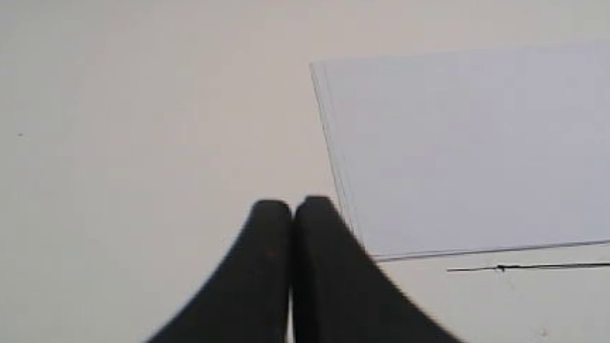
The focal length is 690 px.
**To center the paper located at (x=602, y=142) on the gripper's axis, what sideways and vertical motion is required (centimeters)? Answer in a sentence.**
The alignment correction needed for the paper located at (x=602, y=142) in gripper coordinates is 19.9 cm to the right and 11.6 cm down.

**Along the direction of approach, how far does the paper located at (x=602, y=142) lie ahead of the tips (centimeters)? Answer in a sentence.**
In the pointing direction, the distance still to close between the jaws and the paper is 30.6 cm.

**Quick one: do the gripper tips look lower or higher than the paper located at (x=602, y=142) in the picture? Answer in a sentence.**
In the picture, the gripper tips appear lower than the paper located at (x=602, y=142).

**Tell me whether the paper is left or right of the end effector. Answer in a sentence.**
The side of the gripper that the paper is on is the right.

